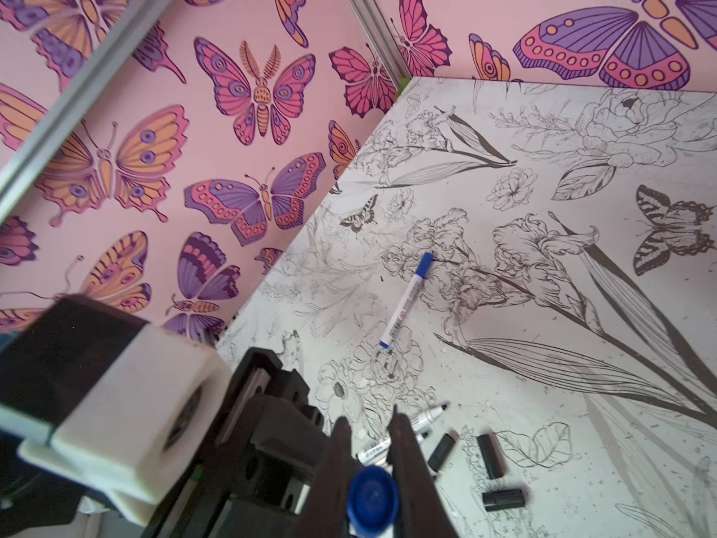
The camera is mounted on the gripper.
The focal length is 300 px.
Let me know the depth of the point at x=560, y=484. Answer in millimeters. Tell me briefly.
The distance from the camera to the point at x=560, y=484 is 258 mm.
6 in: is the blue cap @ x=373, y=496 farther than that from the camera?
no
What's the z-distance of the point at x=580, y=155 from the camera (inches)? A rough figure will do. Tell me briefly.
The z-distance from the camera to the point at x=580, y=155 is 14 in.
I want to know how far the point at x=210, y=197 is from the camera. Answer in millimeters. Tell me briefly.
The point at x=210, y=197 has a depth from the camera of 614 mm.
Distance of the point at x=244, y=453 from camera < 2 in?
no
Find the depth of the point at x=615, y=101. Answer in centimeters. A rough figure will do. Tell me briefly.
The distance from the camera to the point at x=615, y=101 is 36 cm.
